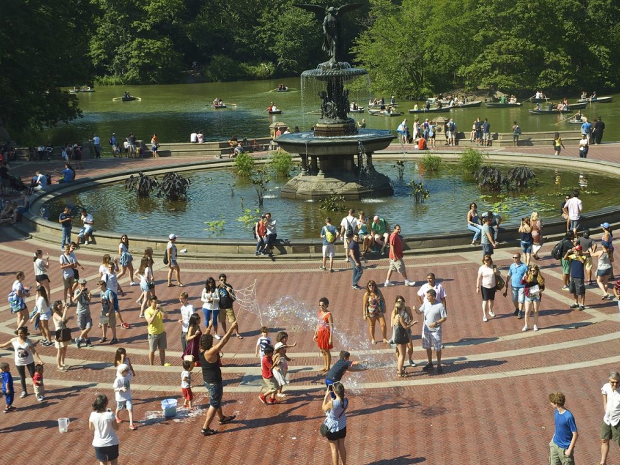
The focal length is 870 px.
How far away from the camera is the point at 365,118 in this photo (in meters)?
69.9

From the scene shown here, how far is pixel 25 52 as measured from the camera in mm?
54370

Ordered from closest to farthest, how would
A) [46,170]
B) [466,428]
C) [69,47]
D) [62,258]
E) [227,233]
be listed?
1. [466,428]
2. [62,258]
3. [227,233]
4. [46,170]
5. [69,47]

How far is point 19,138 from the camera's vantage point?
55.6 metres

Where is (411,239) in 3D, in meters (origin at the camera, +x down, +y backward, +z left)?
(0.18, -24.00, -2.79)

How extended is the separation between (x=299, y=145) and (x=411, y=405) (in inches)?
755

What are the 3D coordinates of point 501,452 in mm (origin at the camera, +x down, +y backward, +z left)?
(3103, -12343, -2697)

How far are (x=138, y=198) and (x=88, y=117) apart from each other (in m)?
48.1

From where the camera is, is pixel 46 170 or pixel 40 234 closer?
pixel 40 234

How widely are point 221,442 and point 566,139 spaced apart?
120 ft

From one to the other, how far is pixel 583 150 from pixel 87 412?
98.0 ft

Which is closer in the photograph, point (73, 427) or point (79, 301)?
point (73, 427)

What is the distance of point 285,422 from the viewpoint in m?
13.8

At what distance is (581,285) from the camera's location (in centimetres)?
1867

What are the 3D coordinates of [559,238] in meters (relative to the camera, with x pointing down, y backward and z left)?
(0.17, -24.97, -7.09)

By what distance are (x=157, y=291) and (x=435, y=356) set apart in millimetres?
8123

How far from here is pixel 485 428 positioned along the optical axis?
43.3 ft

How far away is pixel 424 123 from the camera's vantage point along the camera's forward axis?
1815 inches

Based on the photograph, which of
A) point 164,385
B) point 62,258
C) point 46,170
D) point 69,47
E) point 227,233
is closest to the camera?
point 164,385

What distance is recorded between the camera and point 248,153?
47.4 metres

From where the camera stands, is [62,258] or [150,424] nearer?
[150,424]

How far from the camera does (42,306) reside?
17925mm

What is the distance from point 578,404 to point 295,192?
20.2 metres
